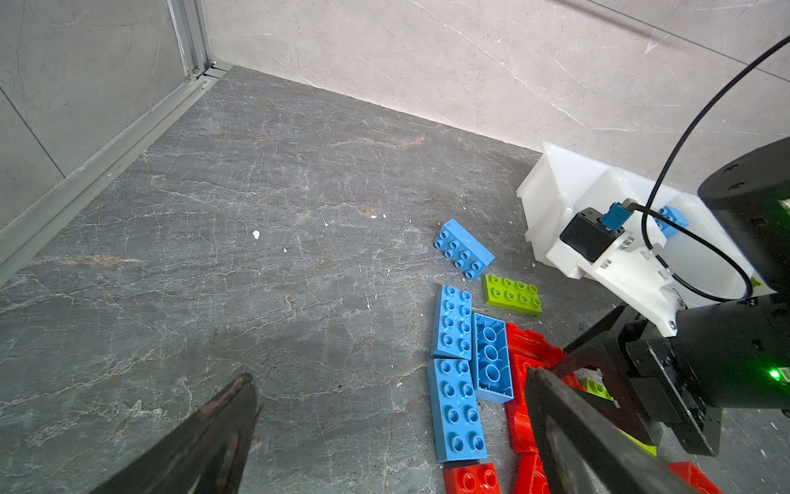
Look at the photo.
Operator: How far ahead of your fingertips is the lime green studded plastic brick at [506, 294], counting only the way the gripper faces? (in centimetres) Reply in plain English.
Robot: In the pointing direction, the distance still to close between the jaws and the lime green studded plastic brick at [506, 294] is 18.1 centimetres.
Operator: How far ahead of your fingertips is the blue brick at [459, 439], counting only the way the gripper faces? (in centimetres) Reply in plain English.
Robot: In the pointing direction, the distance still to close between the jaws and the blue brick at [459, 439] is 5.4 centimetres.
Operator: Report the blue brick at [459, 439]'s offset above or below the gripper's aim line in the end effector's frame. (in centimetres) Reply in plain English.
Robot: The TCP, moving up or down in gripper coordinates to center on the blue brick at [459, 439], needs to go 12.4 centimetres down.
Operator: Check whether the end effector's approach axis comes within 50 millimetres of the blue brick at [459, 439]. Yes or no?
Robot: no
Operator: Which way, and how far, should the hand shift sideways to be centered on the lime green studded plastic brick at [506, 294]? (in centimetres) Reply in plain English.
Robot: The left-right offset of the lime green studded plastic brick at [506, 294] with respect to the end effector is 12.6 centimetres right.
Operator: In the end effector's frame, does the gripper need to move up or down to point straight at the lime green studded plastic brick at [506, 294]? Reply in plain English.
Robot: In the end effector's frame, pointing straight at the lime green studded plastic brick at [506, 294] requires the gripper to move down.
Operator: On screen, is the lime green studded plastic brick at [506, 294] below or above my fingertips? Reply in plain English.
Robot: The lime green studded plastic brick at [506, 294] appears above the fingertips in the photo.
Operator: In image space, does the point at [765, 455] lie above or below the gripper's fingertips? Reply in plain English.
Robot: In the image, the point at [765, 455] is below the gripper's fingertips.
